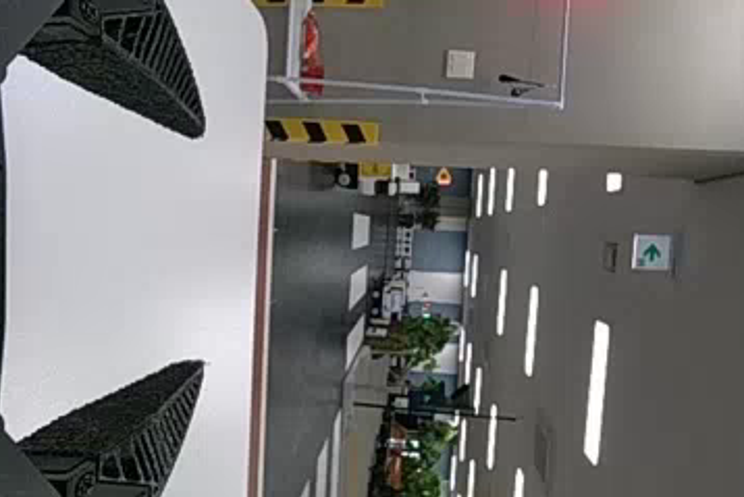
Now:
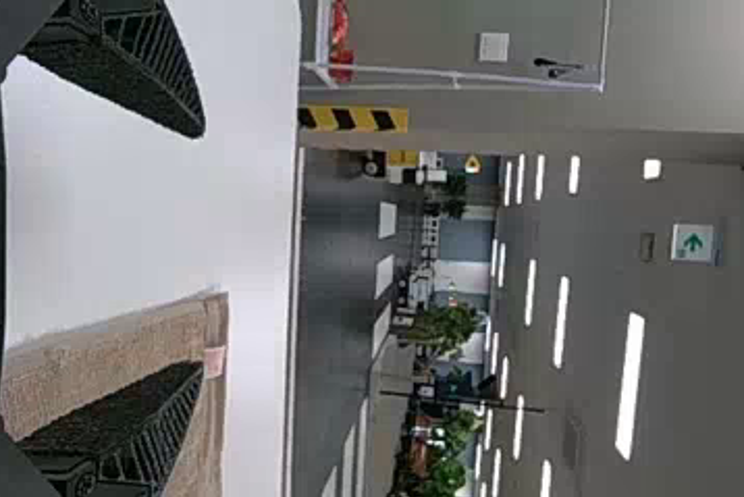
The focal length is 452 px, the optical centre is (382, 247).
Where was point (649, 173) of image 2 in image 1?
[611, 186]
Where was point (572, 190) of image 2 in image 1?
[540, 202]
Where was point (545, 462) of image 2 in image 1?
[518, 471]
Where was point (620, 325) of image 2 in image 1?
[587, 333]
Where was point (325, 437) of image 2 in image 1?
[297, 451]
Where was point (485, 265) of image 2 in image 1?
[458, 275]
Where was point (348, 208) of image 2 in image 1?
[321, 220]
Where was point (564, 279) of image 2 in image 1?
[534, 289]
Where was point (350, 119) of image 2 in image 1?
[321, 132]
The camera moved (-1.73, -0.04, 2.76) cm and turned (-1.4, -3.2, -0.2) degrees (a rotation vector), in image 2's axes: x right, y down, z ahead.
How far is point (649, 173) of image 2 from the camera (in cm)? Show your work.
In image 1: (611, 186)
Lens distortion: small
With the camera's turn undone = (611, 186) rotated by (1.4, 3.2, 0.2) degrees = (645, 174)
Shift in x = 645 - 649 = -4 px, too small to triangulate
Depth: about 381.1 cm
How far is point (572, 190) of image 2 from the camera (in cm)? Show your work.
In image 1: (540, 202)
Lens distortion: small
With the camera's turn undone = (540, 202) rotated by (1.4, 3.2, 0.2) degrees = (570, 190)
Shift in x = 570 - 572 = -2 px, too small to triangulate
Depth: about 620.4 cm
